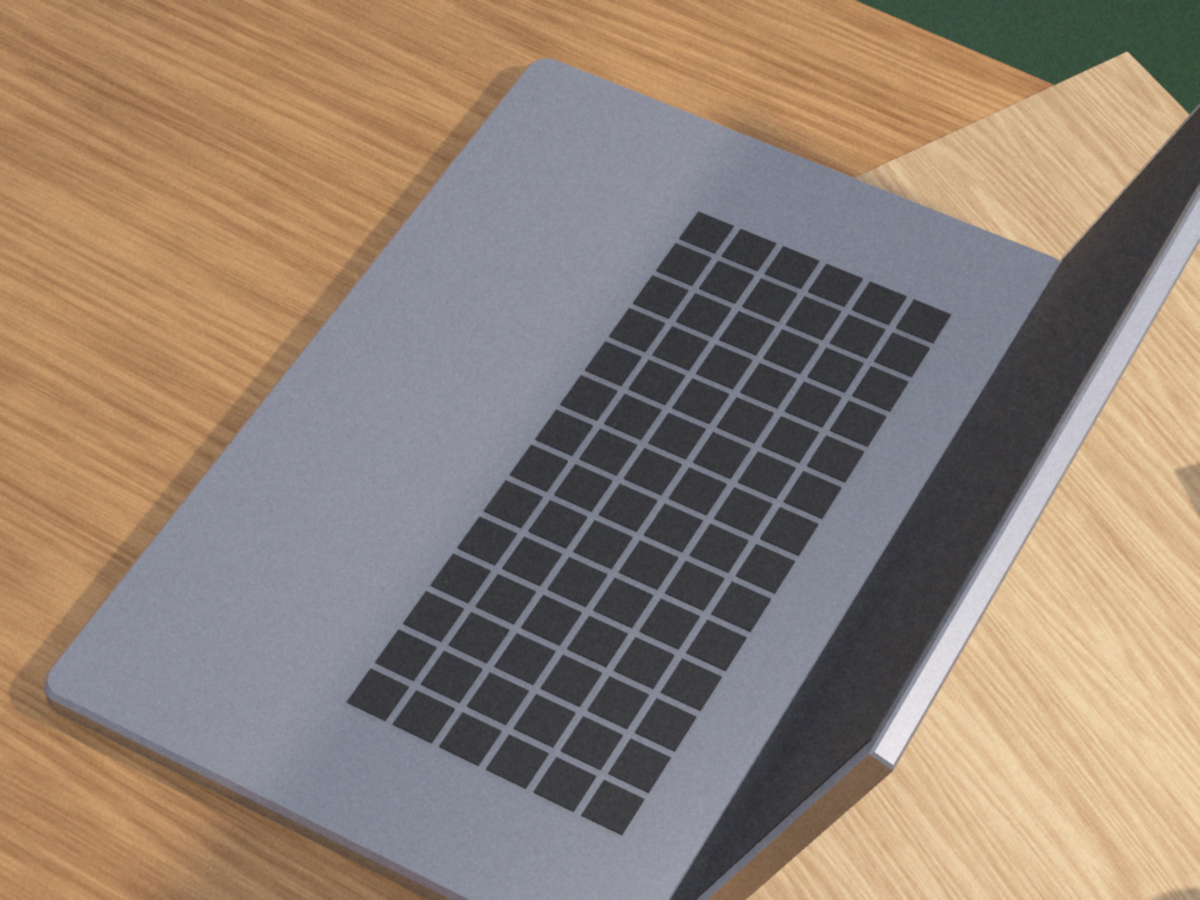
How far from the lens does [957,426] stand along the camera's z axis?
3.708 ft

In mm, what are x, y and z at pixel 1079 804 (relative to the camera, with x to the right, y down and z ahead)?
(167, 123, 1045)

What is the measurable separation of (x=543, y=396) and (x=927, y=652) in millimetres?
343

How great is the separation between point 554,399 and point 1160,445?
23.1cm

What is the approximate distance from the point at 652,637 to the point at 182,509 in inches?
7.20

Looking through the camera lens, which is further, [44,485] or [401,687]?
[44,485]

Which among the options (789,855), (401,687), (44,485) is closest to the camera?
(789,855)

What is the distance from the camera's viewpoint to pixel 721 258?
1182 mm

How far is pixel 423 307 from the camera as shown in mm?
1169

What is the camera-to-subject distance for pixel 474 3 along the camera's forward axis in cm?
129.0

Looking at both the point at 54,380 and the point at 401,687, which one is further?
the point at 54,380

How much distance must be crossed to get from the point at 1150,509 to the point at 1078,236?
0.136 m

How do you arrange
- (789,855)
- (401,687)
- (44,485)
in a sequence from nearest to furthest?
(789,855), (401,687), (44,485)

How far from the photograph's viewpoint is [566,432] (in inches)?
44.46

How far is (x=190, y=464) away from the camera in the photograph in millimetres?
1141

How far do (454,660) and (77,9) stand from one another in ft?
1.266

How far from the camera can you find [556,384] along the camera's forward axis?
1.145 metres

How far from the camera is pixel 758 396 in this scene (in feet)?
3.736

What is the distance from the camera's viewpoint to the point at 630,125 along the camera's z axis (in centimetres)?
122.6

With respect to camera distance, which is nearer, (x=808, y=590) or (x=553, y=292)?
(x=808, y=590)

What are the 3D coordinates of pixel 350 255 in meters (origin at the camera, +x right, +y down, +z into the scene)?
(-0.100, -0.078, 1.204)

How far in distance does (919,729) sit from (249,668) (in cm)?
23.9

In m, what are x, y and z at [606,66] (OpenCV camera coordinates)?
(0.003, -0.162, 1.266)
